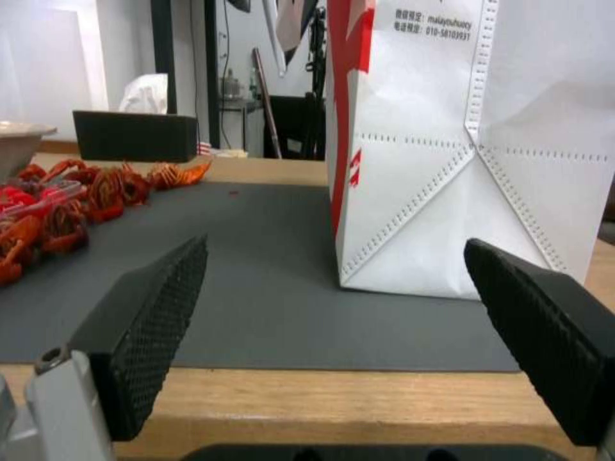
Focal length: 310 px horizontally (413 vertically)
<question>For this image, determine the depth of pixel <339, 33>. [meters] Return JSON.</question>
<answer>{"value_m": 0.268}</answer>
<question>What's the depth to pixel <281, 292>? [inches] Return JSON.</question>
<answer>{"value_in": 9.9}</answer>
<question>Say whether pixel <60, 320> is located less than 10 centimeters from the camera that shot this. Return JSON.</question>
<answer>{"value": false}</answer>
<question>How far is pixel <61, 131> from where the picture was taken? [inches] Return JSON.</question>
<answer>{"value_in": 29.0}</answer>
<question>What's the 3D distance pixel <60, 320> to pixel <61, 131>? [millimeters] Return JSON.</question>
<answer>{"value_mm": 706}</answer>
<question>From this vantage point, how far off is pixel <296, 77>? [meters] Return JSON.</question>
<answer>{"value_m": 2.725}</answer>
